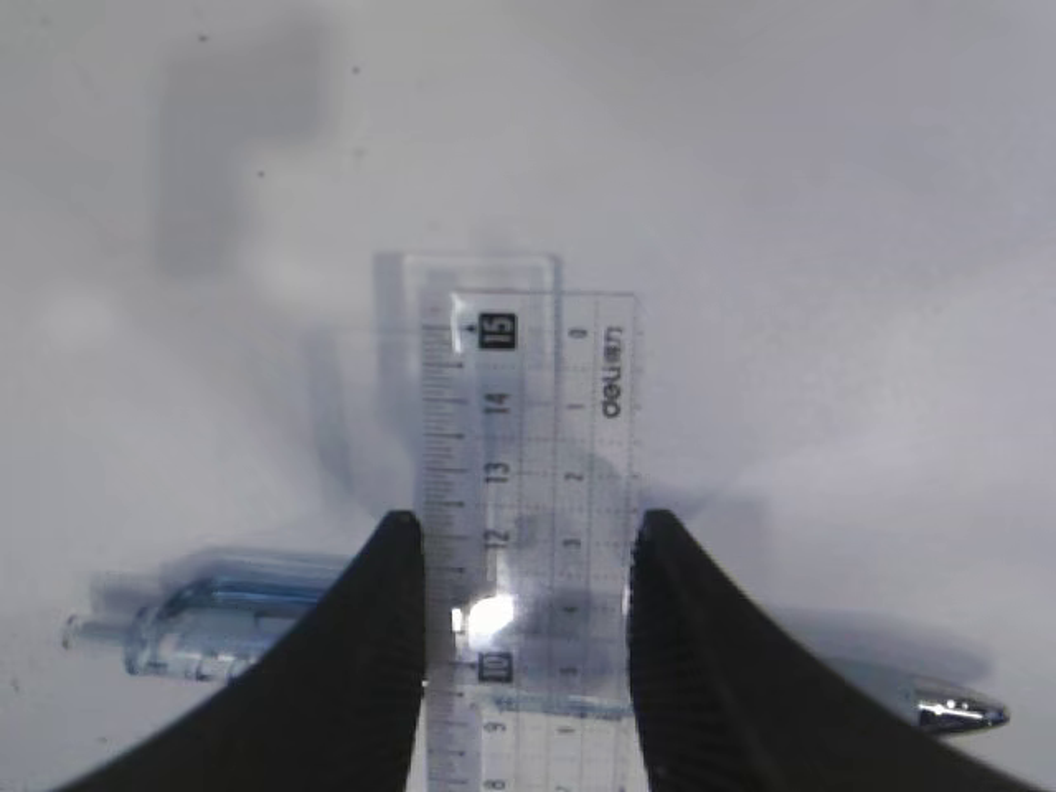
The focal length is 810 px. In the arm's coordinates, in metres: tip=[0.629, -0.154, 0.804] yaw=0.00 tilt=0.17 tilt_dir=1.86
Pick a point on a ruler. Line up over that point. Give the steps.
Ruler: pixel (528, 495)
Going straight down, the gripper lands at: (524, 518)
Offset right in the picture: about 0.001 m
Offset up in the picture: about 0.004 m
Picture right, in the arm's axes = (cos(yaw), sin(yaw)) = (cos(0.00), sin(0.00)) = (1.000, 0.000)
Picture up, in the arm's axes = (-sin(yaw), cos(yaw)) = (0.000, 1.000)
Move = offset right * picture right + offset up * picture up = 0.001 * (1.000, 0.000) + 0.004 * (0.000, 1.000) = (0.001, 0.004) m
New position = tip + move = (0.629, -0.154) + (0.001, 0.004) = (0.630, -0.150) m
Length of the move = sqrt(0.001^2 + 0.004^2) = 0.004 m
Lined up before moving (within 0.02 m)? 0.004 < 0.02, so yes
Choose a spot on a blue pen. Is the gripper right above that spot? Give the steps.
Blue pen: pixel (216, 617)
Going straight down, the gripper lands at: (524, 518)
Offset right in the picture: about -0.051 m
Offset up in the picture: about -0.020 m
Picture right, in the arm's axes = (cos(yaw), sin(yaw)) = (cos(0.00), sin(0.00)) = (1.000, 0.000)
Picture up, in the arm's axes = (-sin(yaw), cos(yaw)) = (0.000, 1.000)
Move = offset right * picture right + offset up * picture up = -0.051 * (1.000, 0.000) + (-0.020) * (0.000, 1.000) = (-0.051, -0.020) m
New position = tip + move = (0.629, -0.154) + (-0.051, -0.020) = (0.578, -0.174) m
Length of the move = sqrt((-0.051)^2 + (-0.020)^2) = 0.055 m
Lined up (within 0.02 m)? 0.055 >= 0.02, so no
